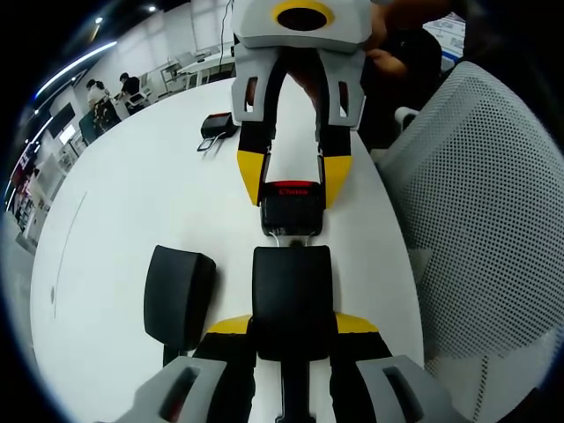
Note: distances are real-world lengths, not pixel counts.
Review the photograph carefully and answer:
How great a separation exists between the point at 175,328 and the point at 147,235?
118mm

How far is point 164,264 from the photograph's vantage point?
112mm

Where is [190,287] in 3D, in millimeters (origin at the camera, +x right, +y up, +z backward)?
(-66, -43, -106)

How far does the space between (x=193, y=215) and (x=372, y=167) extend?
20.3 centimetres

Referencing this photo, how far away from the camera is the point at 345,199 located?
173mm

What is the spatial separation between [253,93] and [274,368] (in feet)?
0.646

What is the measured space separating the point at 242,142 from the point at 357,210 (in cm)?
11.7

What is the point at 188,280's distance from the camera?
0.352 feet

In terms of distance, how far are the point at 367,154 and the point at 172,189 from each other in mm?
244

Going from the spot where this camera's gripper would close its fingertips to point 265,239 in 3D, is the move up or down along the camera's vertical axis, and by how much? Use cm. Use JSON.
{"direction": "up", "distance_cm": 4.5}

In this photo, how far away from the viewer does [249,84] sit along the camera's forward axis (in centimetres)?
10.3

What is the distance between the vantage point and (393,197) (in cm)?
19.2

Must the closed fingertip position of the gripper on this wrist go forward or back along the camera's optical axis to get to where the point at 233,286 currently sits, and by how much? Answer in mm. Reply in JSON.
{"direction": "forward", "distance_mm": 19}

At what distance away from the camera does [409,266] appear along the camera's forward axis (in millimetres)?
136

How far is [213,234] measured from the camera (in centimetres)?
15.9

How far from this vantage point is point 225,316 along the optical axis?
0.123m

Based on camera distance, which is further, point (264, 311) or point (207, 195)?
point (207, 195)

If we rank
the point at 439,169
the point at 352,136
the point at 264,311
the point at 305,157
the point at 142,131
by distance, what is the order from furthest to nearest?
1. the point at 142,131
2. the point at 352,136
3. the point at 305,157
4. the point at 439,169
5. the point at 264,311

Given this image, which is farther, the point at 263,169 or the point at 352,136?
the point at 352,136

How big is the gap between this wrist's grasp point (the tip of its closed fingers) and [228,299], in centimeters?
5.3

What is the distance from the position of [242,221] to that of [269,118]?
91mm

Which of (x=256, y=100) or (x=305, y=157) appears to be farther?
(x=305, y=157)

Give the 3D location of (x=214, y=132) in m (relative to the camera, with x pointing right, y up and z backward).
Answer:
(-0.104, 0.126, -0.222)

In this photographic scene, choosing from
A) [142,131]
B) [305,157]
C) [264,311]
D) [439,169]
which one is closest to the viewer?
[264,311]

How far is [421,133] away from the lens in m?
0.145

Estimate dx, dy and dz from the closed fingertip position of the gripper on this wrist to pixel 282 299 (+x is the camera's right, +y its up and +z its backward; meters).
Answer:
(-0.008, 0.016, 0.017)

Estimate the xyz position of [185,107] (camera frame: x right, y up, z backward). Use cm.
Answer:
(-25.5, 28.4, -33.7)
